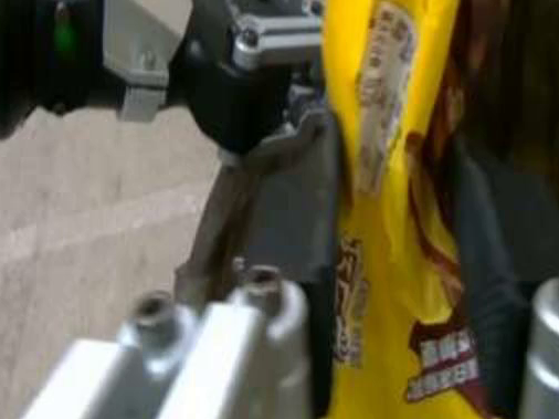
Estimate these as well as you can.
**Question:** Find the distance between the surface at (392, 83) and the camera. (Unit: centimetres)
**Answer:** around 10.7 cm

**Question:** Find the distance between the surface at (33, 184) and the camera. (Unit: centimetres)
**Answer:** around 93.5 cm

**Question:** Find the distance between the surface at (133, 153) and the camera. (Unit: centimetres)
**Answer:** around 91.9 cm

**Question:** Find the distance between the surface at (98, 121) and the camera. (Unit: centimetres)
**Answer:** around 98.7 cm

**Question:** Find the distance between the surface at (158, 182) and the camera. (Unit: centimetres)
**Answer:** around 86.8 cm

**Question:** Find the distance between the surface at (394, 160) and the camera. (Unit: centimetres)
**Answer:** around 10.9 cm

